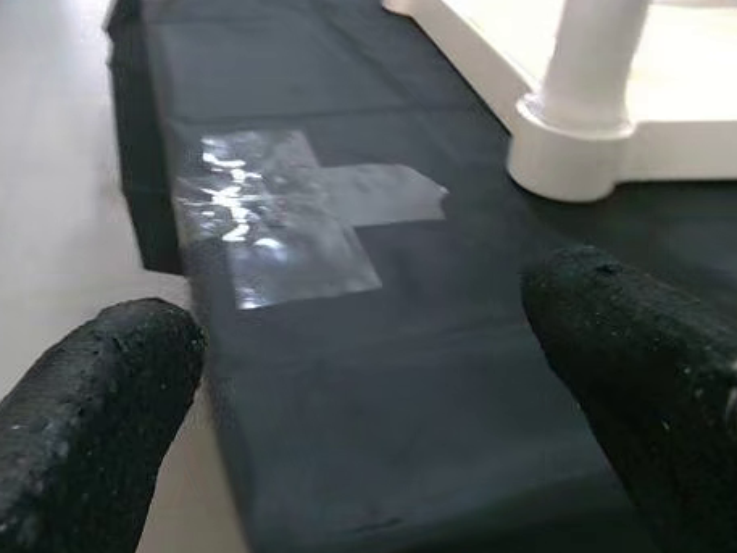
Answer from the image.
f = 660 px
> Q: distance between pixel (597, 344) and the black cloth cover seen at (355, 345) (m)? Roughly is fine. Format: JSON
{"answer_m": 0.13}
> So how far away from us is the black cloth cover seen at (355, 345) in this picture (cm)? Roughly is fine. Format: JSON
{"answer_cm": 21}
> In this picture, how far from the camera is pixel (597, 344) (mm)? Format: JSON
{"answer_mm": 83}
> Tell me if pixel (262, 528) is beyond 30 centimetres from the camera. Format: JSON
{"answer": false}
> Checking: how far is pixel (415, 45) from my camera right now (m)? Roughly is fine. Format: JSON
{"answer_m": 0.47}
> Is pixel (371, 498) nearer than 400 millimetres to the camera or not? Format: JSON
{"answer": true}
